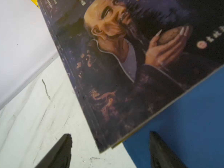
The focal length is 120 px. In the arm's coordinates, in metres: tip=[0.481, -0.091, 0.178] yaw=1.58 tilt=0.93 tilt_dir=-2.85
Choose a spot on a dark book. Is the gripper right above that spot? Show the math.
Dark book: pixel (143, 49)
Spot straight below the gripper: (107, 139)
Error right in the image: about 0.036 m
Error up in the image: about 0.057 m
Image right, in the arm's axes = (cos(yaw), sin(yaw)) = (cos(1.58), sin(1.58)) = (-0.009, 1.000)
Image up, in the arm's axes = (-sin(yaw), cos(yaw)) = (-1.000, -0.009)
Move = error right * image right + error up * image up = 0.036 * (-0.009, 1.000) + 0.057 * (-1.000, -0.009) = (-0.057, 0.035) m
Goal = tip + move = (0.481, -0.091) + (-0.057, 0.035) = (0.424, -0.056) m
Length of the move = sqrt((-0.057)^2 + 0.035^2) = 0.067 m
Lined up (within 0.02 m)? 0.067 >= 0.02, so no
